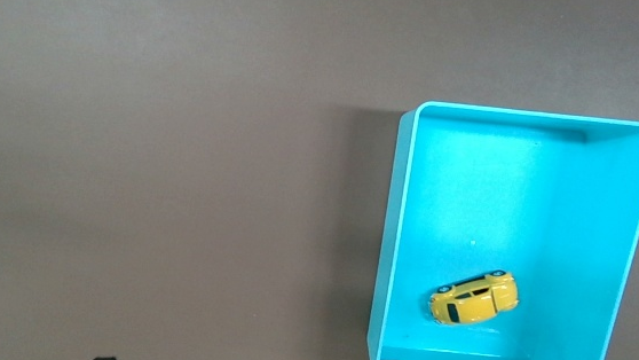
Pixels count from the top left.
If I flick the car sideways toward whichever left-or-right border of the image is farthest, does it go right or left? left
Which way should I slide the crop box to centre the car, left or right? right
